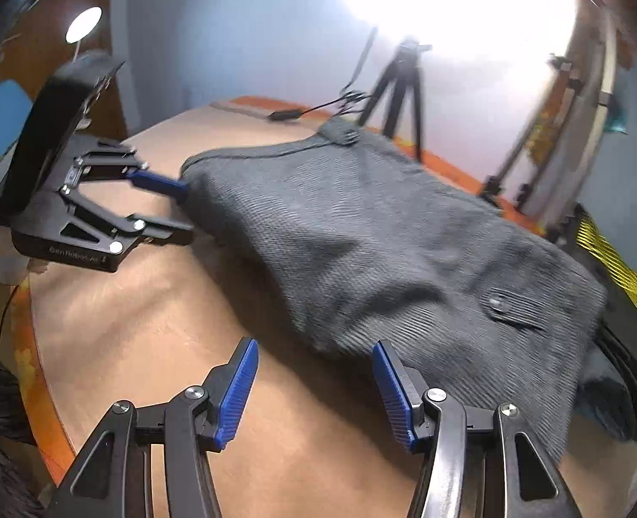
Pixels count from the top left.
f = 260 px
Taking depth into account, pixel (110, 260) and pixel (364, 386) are 16.3cm apart.
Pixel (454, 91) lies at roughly 31.0cm from the camera.
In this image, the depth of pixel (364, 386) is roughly 14.3cm.
